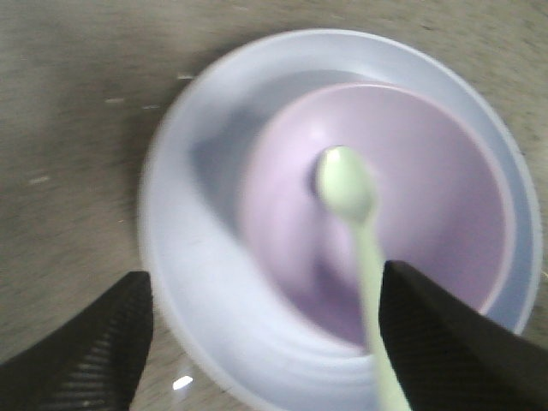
Question: can u tell if the mint-green spoon is left or right of gripper
(a) right
(b) left
Answer: a

Question: So how far away from us is the mint-green spoon in this picture?
(a) 442 mm
(b) 240 mm
Answer: b

